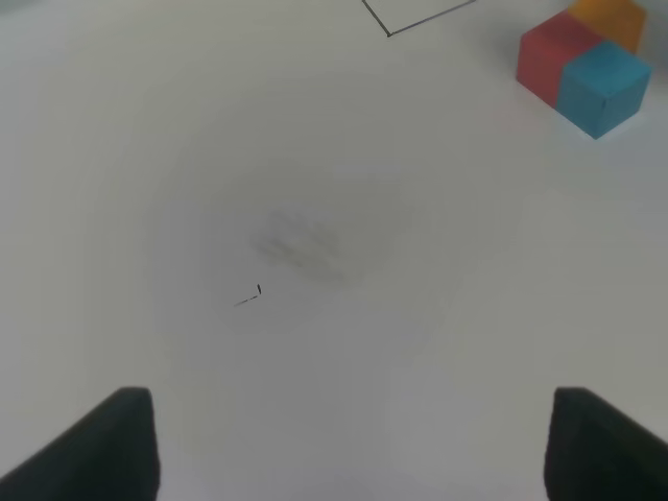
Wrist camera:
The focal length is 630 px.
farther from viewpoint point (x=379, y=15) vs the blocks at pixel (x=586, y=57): Point (x=379, y=15)
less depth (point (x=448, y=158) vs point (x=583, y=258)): Point (x=583, y=258)
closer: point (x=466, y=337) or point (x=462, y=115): Point (x=466, y=337)
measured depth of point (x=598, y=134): 38.2 cm
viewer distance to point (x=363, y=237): 37.7 cm
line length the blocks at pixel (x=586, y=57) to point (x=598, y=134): 4.6 cm
